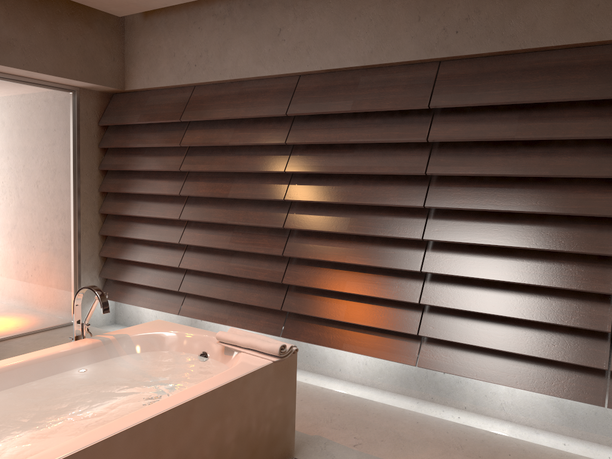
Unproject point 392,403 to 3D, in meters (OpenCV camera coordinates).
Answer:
(0.53, 1.07, 3.26)

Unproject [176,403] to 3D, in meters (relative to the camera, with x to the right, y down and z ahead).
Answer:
(-0.44, 0.59, 1.79)

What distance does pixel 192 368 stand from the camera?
238 cm

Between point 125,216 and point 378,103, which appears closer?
point 378,103

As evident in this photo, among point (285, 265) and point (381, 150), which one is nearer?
point (381, 150)

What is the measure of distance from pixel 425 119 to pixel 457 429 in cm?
172

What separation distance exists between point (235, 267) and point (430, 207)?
1.53 meters

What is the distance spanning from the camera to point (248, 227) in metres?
3.87

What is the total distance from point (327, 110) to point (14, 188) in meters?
2.49

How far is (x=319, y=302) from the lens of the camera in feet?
11.6

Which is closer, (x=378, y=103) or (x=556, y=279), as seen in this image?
(x=556, y=279)

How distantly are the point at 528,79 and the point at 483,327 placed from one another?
1.36 metres

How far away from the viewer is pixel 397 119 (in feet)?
10.5

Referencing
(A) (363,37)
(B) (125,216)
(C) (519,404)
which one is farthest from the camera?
(B) (125,216)

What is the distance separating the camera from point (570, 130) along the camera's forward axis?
265 centimetres

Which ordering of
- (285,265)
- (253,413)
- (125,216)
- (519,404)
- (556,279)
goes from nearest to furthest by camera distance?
(253,413) < (556,279) < (519,404) < (285,265) < (125,216)

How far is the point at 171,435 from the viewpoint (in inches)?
69.4

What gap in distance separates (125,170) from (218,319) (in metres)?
1.52

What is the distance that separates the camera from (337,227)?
339 cm

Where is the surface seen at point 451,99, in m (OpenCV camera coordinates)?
(0.81, -0.73, 2.96)

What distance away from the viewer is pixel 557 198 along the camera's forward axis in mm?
2721

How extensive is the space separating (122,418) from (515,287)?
7.00 feet

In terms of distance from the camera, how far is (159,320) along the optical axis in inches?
112
